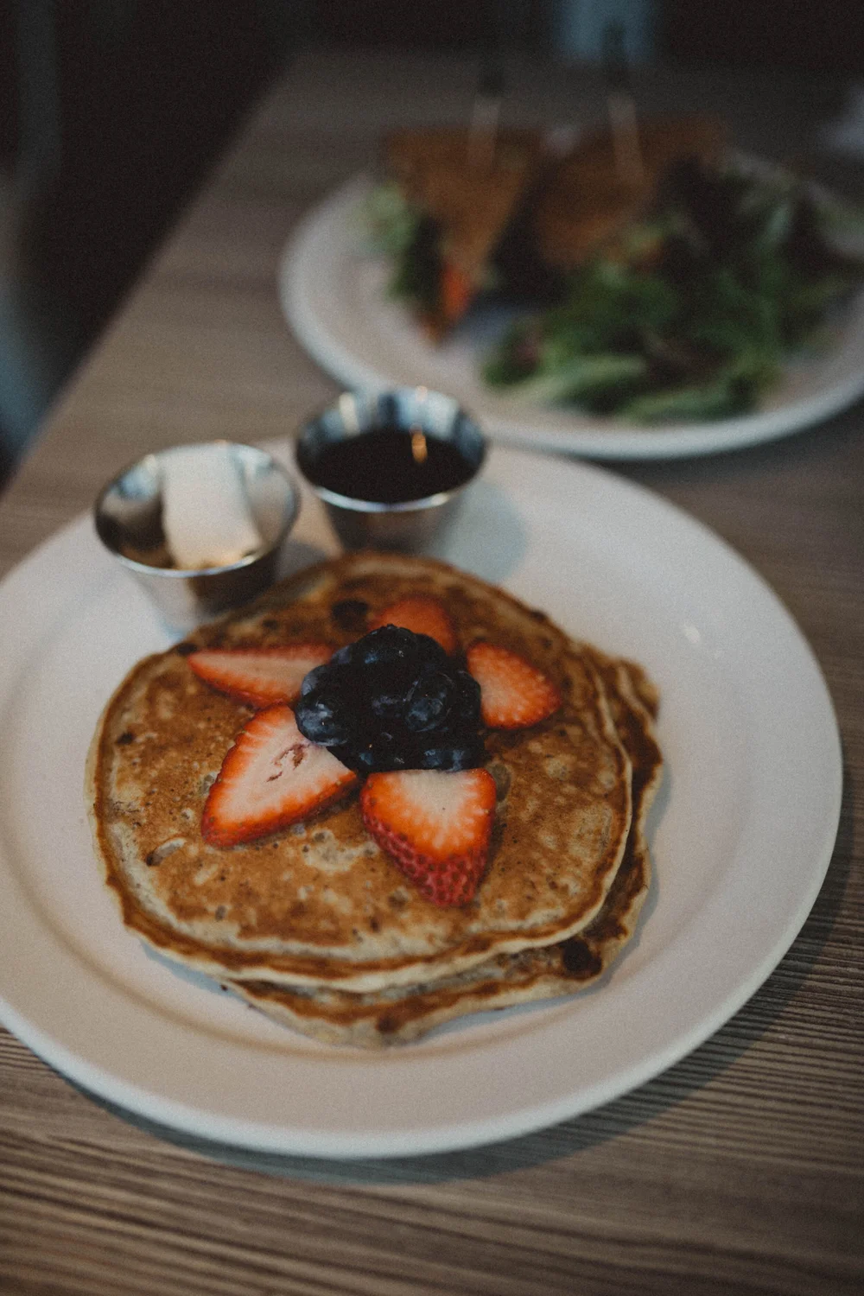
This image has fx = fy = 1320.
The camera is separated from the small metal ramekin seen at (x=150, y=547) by 16.8 in.
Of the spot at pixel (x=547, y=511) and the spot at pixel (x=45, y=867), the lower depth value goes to the spot at pixel (x=45, y=867).
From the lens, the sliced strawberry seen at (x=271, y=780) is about 13.5 in away.
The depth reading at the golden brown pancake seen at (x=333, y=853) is 13.4 in.
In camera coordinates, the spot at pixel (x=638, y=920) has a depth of 13.5 in.
